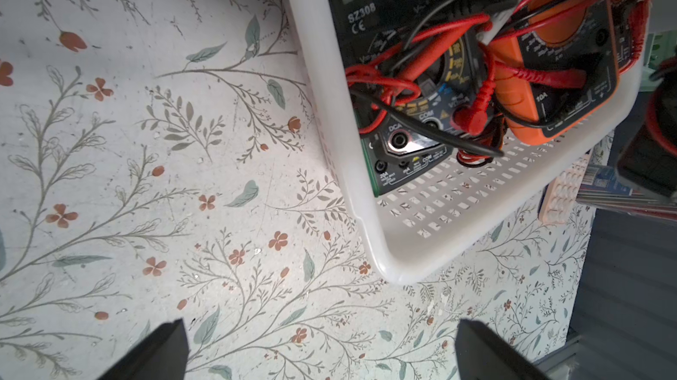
Is 30 cm more than the distance from the fingertips to the white perforated basket at <419, 223>?
=> yes
